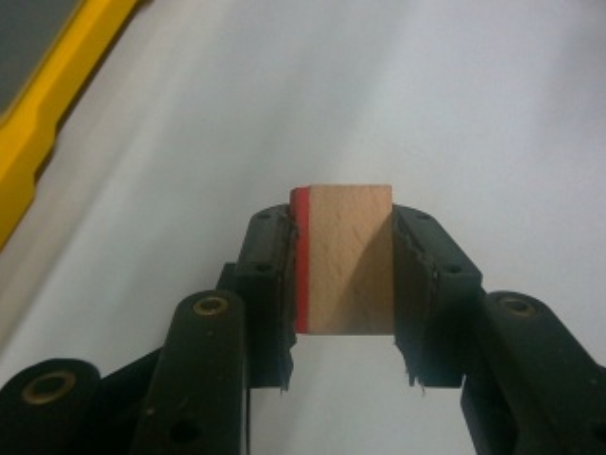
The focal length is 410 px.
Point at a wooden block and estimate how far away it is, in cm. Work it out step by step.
Position in the image: (341, 213)
Edge pixels: (341, 186), (344, 332)
Apparent span = √((344 - 341)² + (332 - 186)²) = 146 px
Actual span ≈ 3.2 cm
Distance = focal length × actual span / apparent span = 410 × 3.2 / 146 = 9.0 cm
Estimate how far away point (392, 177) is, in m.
0.191
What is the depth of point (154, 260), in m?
0.182
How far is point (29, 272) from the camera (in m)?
0.181
